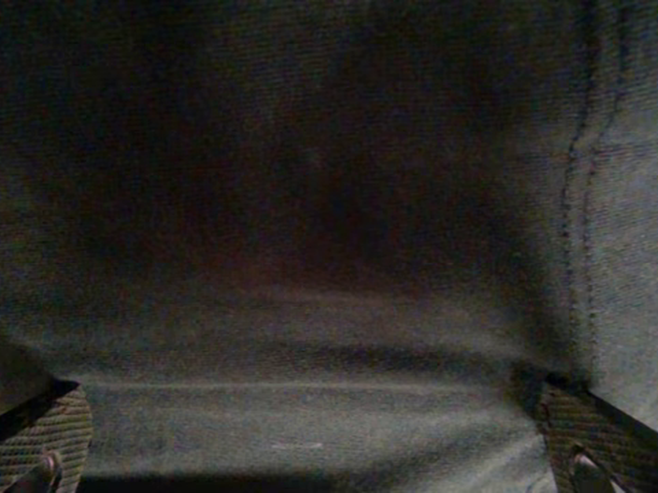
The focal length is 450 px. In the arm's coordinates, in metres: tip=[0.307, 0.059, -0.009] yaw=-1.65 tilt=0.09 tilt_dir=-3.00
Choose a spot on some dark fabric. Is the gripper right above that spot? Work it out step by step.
Dark fabric: pixel (295, 218)
Where the gripper would land: (300, 393)
Gap right in the picture: about 0.000 m
Gap up in the picture: about 0.044 m
Picture right, in the arm's axes = (cos(yaw), sin(yaw)) = (cos(-1.65), sin(-1.65)) = (-0.079, -0.997)
Picture up, in the arm's axes = (-sin(yaw), cos(yaw)) = (0.997, -0.079)
Move = gap right * picture right + gap up * picture up = 0.000 * (-0.079, -0.997) + 0.044 * (0.997, -0.079) = (0.044, -0.003) m
Target = tip + move = (0.307, 0.059) + (0.044, -0.003) = (0.351, 0.056) m
Distance to move = sqrt(0.044^2 + (-0.003)^2) = 0.044 m
Lined up (within 0.02 m)? 0.044 >= 0.02, so no
